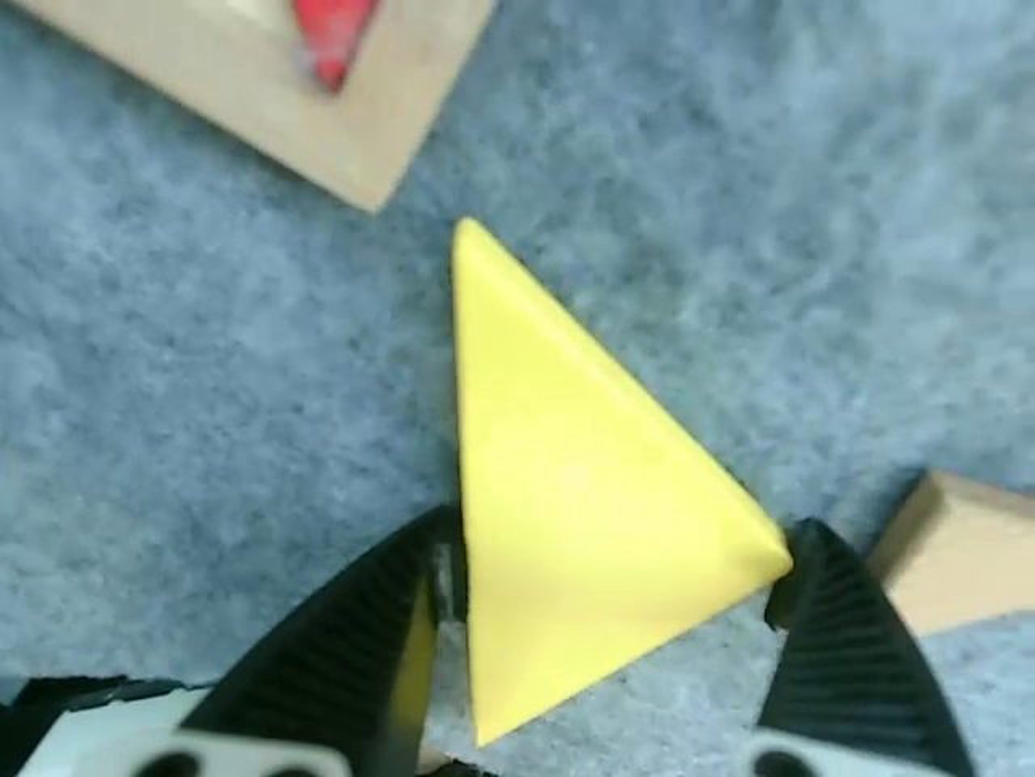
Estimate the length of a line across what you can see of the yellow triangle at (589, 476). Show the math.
Actual size ≈ 3.6 cm
Endpoints: (461, 482), (723, 470)
Size in pixels = √((723 − 461)² + (482 − 470)²) = 262 px
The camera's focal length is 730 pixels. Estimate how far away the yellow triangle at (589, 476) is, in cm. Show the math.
Depth = focal length × actual size / size in pixels = 730 × 3.6 / 262 = 10.0 cm
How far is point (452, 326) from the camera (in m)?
0.098
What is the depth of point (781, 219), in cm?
8.6
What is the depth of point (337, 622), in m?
0.092
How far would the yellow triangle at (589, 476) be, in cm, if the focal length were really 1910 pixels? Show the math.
Depth = focal length × actual size / size in pixels = 1910 × 3.6 / 262 = 26.2 cm
